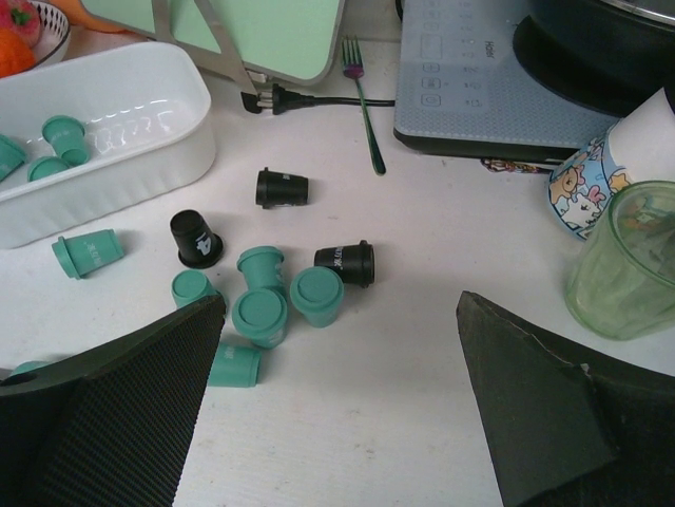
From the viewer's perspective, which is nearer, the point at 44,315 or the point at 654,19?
the point at 654,19

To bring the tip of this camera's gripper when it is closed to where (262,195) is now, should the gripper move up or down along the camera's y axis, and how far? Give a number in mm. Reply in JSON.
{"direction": "up", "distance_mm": 68}

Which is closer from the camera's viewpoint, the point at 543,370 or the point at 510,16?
the point at 543,370

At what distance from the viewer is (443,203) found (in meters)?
0.371

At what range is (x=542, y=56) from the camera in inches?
15.30

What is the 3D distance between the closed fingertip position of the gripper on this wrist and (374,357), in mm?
158

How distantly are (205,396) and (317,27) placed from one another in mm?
320

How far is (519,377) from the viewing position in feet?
0.321

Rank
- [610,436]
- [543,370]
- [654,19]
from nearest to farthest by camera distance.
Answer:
[610,436] → [543,370] → [654,19]

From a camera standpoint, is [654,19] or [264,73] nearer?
[654,19]

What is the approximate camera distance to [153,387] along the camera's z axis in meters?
0.099

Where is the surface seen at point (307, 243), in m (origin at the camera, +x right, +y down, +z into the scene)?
(-0.028, -0.011, 0.350)

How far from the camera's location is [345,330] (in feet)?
1.004

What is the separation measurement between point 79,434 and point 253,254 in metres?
0.233

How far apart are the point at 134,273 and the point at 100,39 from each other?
0.380 meters

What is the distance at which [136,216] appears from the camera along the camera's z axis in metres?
0.370

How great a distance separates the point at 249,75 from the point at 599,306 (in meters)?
0.376

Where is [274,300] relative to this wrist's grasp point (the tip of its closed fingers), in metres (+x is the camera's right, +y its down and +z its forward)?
(-0.038, 0.011, 0.125)

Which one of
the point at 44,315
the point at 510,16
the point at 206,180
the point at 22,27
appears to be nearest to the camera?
the point at 44,315

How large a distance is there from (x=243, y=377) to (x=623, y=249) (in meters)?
0.241

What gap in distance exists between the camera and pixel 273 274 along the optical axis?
0.992 feet

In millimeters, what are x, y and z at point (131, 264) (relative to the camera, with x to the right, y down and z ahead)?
(-173, 7, 341)

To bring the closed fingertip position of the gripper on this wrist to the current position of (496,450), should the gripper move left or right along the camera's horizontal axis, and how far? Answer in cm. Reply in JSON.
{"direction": "right", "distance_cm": 4.9}

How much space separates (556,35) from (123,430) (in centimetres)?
40.9

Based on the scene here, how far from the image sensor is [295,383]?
0.934 ft

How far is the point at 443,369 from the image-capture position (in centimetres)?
28.9

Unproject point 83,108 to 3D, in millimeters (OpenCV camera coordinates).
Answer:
(-266, -153, 425)
